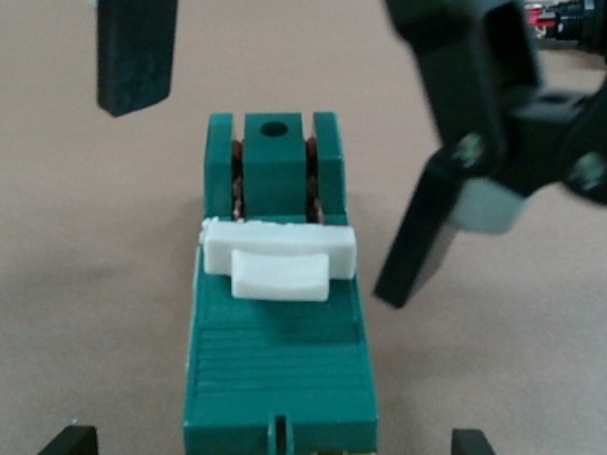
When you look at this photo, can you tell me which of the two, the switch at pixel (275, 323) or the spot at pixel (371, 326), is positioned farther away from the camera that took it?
I'd go with the spot at pixel (371, 326).
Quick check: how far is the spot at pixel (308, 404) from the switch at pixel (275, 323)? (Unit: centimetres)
Straight line: 2.4 cm.
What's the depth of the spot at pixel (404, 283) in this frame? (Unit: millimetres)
It's roughly 146 mm from the lens.
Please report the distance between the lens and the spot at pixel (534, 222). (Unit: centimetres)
Roughly 22.7 cm.
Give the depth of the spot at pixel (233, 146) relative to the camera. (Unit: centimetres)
18.4 cm, roughly.
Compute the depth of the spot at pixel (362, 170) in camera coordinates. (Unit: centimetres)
Roughly 25.2 cm.
